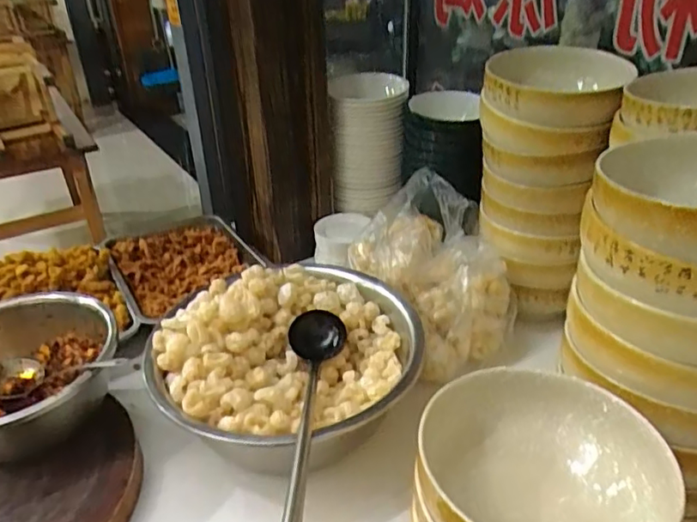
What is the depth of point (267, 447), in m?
0.712
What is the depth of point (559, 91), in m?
0.780
